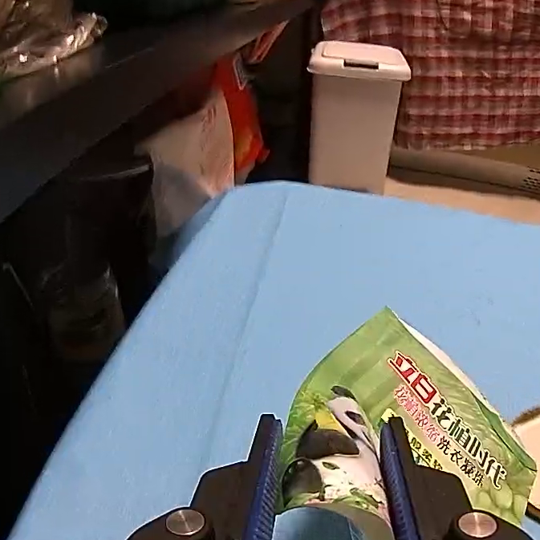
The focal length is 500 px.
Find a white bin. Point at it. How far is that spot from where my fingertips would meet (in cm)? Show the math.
Where the fingertips would meet: pixel (332, 435), depth ≈ 13.1 cm
White bin: pixel (357, 78), depth ≈ 85.4 cm
Forward = object depth - fingertip depth = 85.4 - 13.1 = 72.3 cm
Right of the fingertips ≈ 4.5 cm
Down from the fingertips ≈ -46.0 cm
Straight-line distance = √(forward² + right² + down²) = √(72.3² + 4.5² + (-46.0)²) = 85.8 cm
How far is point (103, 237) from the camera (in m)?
0.454
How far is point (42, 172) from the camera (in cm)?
20.5
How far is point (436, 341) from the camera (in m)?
0.318
